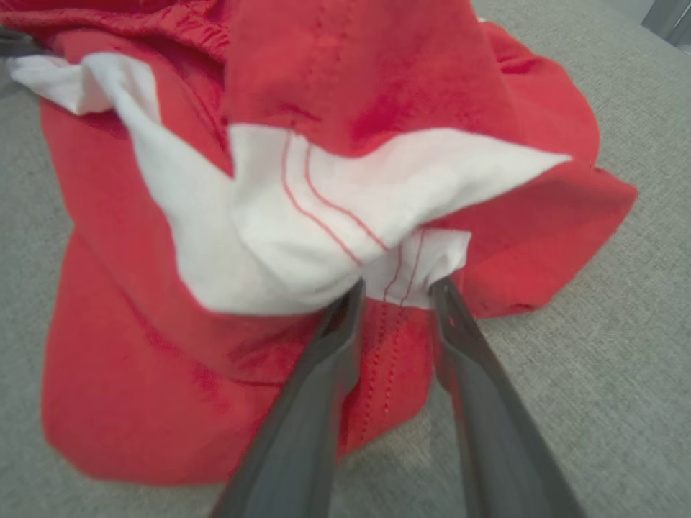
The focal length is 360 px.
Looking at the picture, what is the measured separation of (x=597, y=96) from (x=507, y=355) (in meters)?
0.146

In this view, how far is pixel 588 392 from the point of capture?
106mm

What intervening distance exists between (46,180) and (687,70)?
0.344 meters

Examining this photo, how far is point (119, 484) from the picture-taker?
4.32 inches

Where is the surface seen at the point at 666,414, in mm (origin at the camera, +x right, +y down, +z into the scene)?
(103, 50, 102)

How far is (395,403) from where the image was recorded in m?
0.104

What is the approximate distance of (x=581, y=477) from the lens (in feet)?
0.318

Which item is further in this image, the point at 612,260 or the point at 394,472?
the point at 612,260

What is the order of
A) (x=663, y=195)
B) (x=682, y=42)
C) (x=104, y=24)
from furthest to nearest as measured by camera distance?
1. (x=682, y=42)
2. (x=104, y=24)
3. (x=663, y=195)

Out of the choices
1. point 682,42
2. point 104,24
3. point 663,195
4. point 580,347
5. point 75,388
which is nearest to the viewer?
point 75,388

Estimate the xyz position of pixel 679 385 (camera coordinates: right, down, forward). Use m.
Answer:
(0.111, 0.042, 0.105)

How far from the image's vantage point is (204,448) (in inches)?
3.31

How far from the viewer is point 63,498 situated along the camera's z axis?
0.112 m

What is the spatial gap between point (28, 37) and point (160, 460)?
20.7 centimetres

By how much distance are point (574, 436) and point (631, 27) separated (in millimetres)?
266

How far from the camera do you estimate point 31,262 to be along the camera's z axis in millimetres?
144

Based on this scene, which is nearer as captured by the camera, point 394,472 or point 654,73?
point 394,472

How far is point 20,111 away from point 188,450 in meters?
0.191

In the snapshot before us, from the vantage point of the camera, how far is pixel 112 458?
8.7cm

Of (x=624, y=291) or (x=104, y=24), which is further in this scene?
(x=104, y=24)

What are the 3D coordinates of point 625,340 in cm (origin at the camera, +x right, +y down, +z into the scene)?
(9.6, 2.8, 11.2)

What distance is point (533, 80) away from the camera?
11.7cm

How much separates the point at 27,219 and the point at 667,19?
2.147 ft
